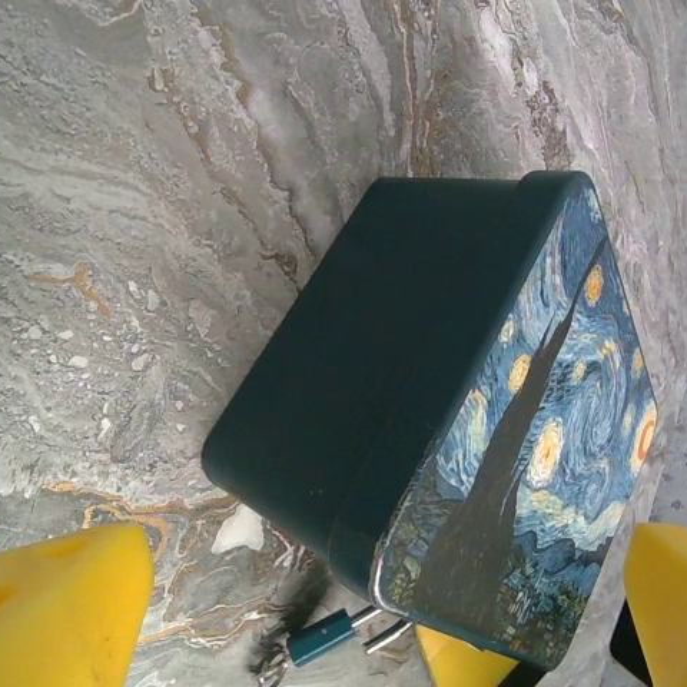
What is the forward (approach-axis) distance from the jaw tips to the box at pixel (387, 415)?
Options: 52 mm | 108 mm

52 mm

Camera distance of the padlock at pixel (319, 640)?
Options: 330 mm | 214 mm

214 mm

Am I to the right of the padlock at pixel (319, 640), meaning I should slide left?
Options: Yes | No

Yes

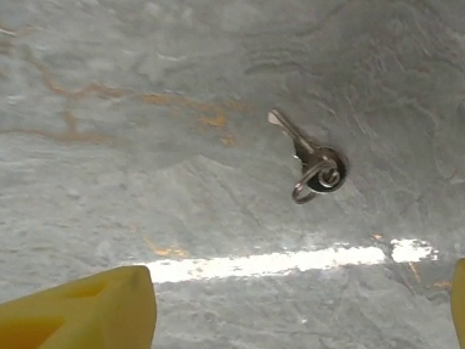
What is the forward (approach-axis) distance from the jaw tips to the key at pixel (312, 159)?
Options: 34 mm | 54 mm

54 mm

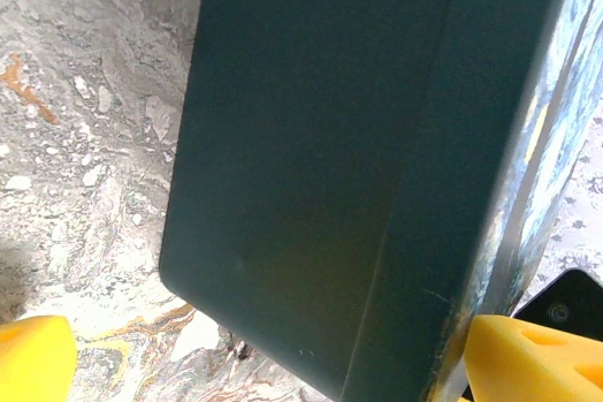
What is the forward (approach-axis) distance from the jaw tips to the box at pixel (326, 126)? I need it in mm.

9 mm.

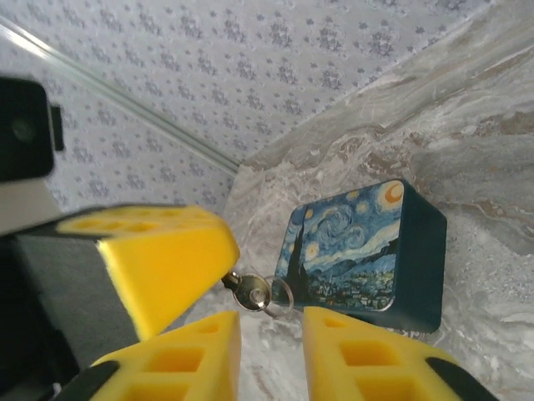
What is the forward (approach-axis) distance from the jaw tips to the small silver key at pixel (251, 291)? I need it in mm.

19 mm.

